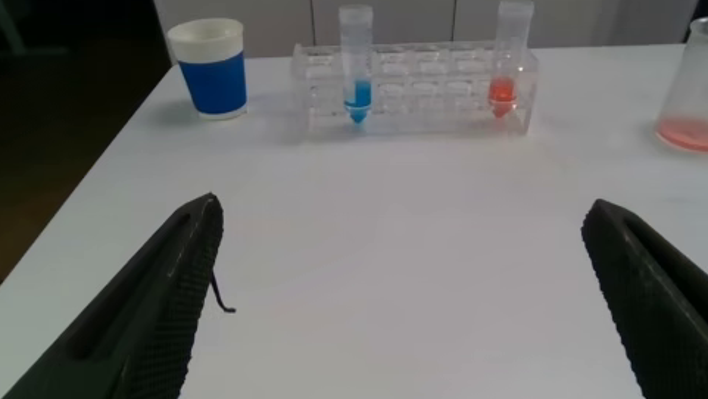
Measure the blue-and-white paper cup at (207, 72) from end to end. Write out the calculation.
Real size ≈ 10.6 cm
Endpoints: (204, 20), (210, 118)
Apparent size = √((210 - 204)² + (118 - 20)²) = 98 px
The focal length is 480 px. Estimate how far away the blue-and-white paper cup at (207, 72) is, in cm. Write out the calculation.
Distance = focal length · real size / apparent size = 480 · 10.6 / 98 = 51.9 cm
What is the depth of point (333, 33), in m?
1.36
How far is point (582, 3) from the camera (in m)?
1.09
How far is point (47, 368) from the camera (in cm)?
7.0
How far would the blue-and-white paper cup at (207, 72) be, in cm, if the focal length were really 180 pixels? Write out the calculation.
Distance = focal length · real size / apparent size = 180 · 10.6 / 98 = 19.5 cm
